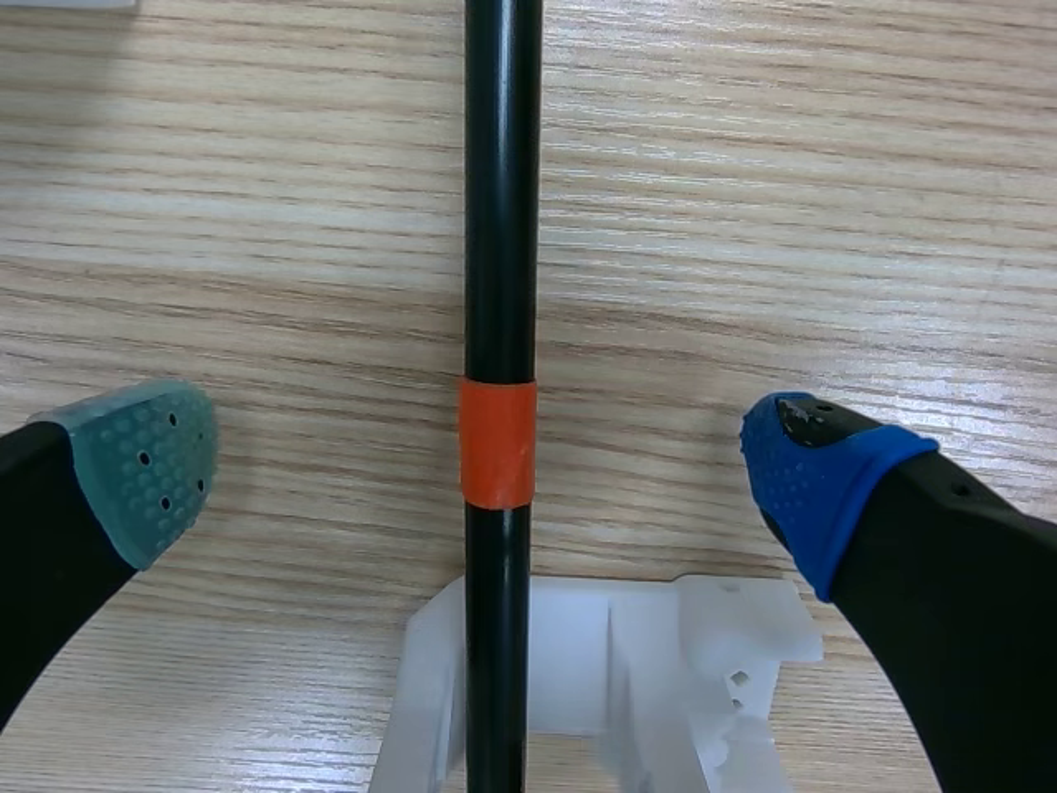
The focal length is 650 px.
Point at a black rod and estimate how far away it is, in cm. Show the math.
Pixel: (499, 331)
Edges: (463, 395), (534, 396)
Size in pixels = sqrt((534 - 463)**2 + (396 - 395)**2) = 71 px
Physical size ~ 1.2 cm
Depth = focal length * physical size / size in pixels = 650 * 1.2 / 71 = 11.0 cm
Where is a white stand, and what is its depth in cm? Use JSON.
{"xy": [644, 678], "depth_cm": 12.6}
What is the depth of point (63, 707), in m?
0.16
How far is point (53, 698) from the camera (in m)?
0.16
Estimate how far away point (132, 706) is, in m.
0.16
